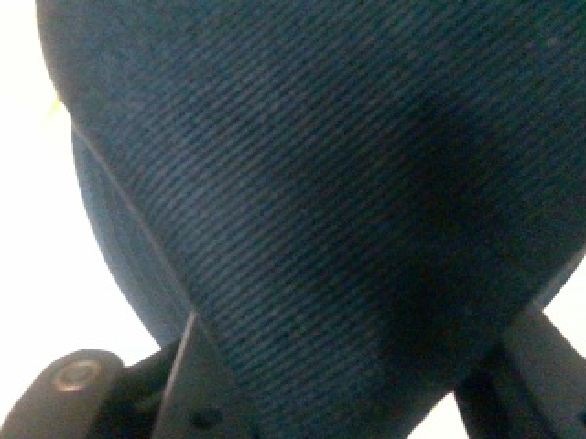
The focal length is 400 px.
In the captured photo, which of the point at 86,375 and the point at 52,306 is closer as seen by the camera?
the point at 86,375

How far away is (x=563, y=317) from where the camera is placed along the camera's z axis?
181mm

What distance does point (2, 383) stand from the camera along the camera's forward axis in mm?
196

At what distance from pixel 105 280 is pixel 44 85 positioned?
9.5cm

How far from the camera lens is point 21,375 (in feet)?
0.64

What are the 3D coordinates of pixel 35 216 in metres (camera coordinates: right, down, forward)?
(-0.121, -0.001, 0.190)

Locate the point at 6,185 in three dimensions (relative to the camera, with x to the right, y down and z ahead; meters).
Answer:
(-0.135, -0.016, 0.189)

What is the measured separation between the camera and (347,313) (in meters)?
0.06

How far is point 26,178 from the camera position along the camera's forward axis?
0.619 feet

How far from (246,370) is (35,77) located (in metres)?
0.19

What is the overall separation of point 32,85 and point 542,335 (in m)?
0.22

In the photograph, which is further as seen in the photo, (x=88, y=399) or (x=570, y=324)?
(x=570, y=324)

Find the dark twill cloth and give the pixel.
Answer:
[328,183]

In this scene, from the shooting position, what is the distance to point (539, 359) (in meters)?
0.06

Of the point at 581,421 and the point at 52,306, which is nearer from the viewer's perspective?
the point at 581,421

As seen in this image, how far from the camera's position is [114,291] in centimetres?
19.1

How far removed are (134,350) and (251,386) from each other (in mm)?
150

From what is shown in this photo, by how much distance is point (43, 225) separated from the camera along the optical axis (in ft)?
0.62
